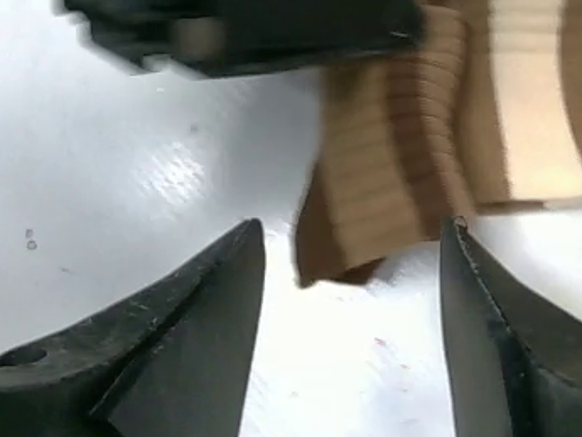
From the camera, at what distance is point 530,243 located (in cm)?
21.1

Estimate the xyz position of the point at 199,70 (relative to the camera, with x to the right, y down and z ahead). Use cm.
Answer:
(-2.1, -3.5, 15.8)

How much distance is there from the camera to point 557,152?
20.7 centimetres

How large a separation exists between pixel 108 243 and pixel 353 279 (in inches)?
4.06

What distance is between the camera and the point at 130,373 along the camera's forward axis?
76mm

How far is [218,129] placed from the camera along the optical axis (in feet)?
0.84

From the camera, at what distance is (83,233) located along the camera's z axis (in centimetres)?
27.7

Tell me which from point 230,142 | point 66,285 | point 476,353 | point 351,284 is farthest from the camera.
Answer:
point 66,285

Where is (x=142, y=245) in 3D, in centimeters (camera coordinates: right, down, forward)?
(-5.6, 1.0, 26.6)

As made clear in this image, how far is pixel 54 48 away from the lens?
29.0cm

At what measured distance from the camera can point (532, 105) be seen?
0.691 feet

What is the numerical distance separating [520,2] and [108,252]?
181 millimetres

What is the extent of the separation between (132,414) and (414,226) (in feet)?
0.47

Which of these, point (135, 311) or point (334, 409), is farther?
point (334, 409)

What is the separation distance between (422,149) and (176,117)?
0.344ft

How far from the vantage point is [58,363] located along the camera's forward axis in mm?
79

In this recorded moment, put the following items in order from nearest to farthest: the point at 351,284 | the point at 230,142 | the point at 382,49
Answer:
the point at 382,49, the point at 351,284, the point at 230,142

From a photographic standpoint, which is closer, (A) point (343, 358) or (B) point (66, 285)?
(A) point (343, 358)

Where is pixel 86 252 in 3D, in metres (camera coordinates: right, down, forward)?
(-0.080, 0.013, 0.276)

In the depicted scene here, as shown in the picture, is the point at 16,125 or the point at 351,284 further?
the point at 16,125

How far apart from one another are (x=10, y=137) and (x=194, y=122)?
0.287 ft

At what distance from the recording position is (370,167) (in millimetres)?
209

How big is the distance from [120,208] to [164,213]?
0.066ft
